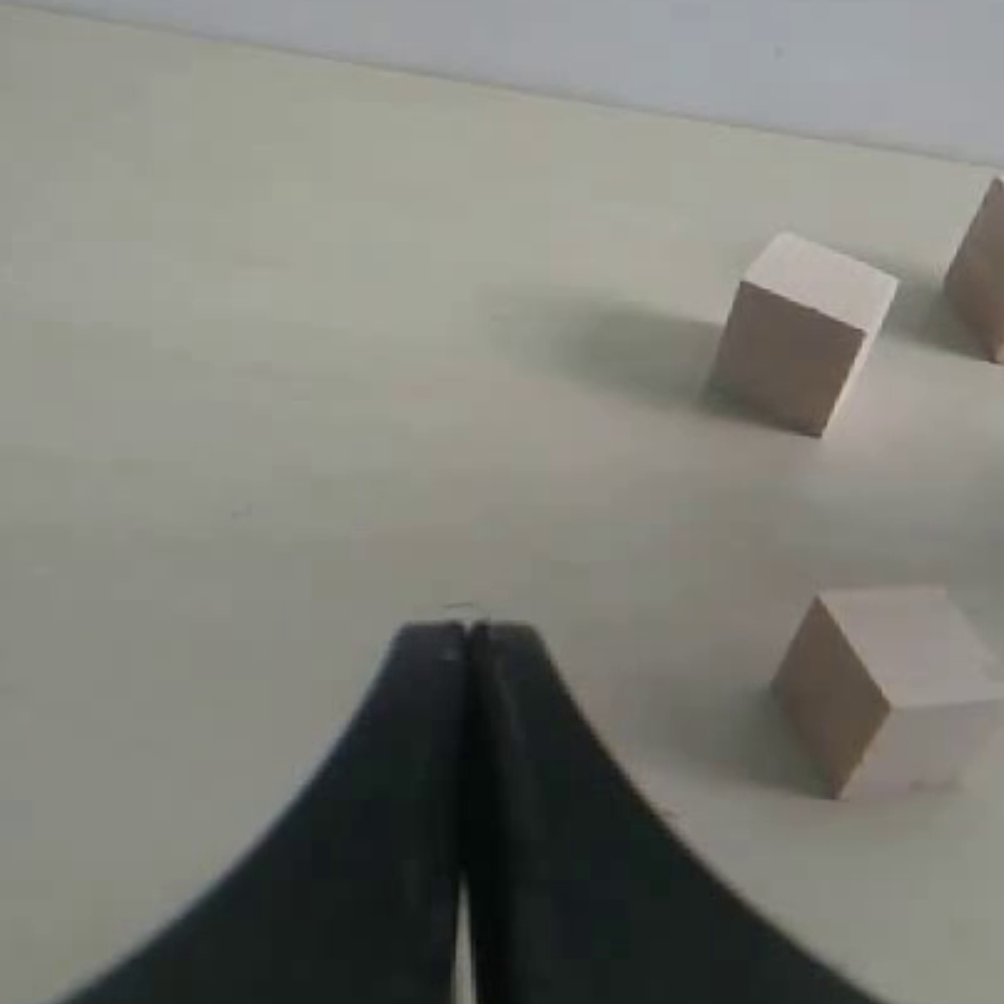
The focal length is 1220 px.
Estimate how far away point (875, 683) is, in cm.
31.0
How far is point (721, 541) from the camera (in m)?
0.40
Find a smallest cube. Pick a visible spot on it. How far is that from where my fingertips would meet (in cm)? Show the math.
Where the fingertips would meet: at (483, 712), depth ≈ 12.0 cm
Smallest cube: at (895, 696), depth ≈ 30.6 cm
Ahead = object depth − fingertip depth = 30.6 − 12.0 = 18.6 cm
Right of the fingertips ≈ 10.5 cm
Down from the fingertips ≈ 4.5 cm
Straight-line distance = √(ahead² + right² + down²) = √(18.6² + 10.5² + 4.5²) = 21.8 cm
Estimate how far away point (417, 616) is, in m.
0.35
